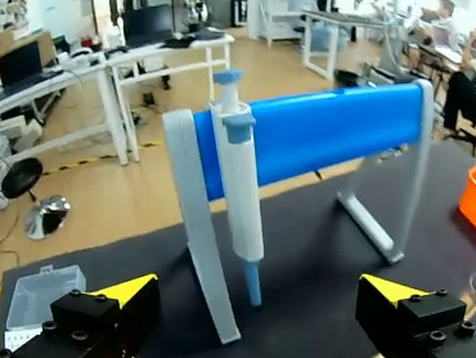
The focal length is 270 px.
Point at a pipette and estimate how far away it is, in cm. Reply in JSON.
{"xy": [239, 184], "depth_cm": 18.5}
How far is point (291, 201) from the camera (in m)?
0.49
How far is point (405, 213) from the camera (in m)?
0.35
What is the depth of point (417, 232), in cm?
43.9
